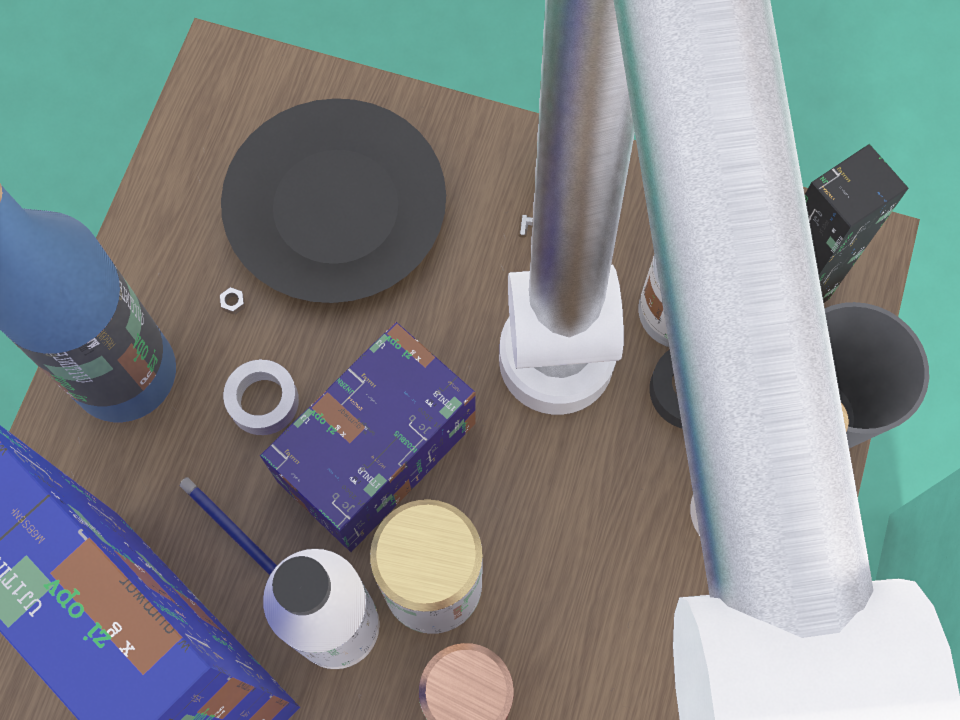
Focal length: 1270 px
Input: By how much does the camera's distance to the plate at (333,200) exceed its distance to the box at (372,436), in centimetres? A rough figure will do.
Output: 13 centimetres.
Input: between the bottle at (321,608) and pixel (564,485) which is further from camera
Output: Pixel (564,485).
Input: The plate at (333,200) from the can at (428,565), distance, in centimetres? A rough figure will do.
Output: 32 centimetres.
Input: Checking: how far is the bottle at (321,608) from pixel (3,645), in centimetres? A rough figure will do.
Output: 28 centimetres.
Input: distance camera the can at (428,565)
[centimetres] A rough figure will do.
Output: 74 centimetres.
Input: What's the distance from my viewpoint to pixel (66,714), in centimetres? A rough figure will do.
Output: 83 centimetres.
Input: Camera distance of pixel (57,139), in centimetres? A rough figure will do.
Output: 187 centimetres.
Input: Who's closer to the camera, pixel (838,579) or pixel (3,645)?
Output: Pixel (838,579).
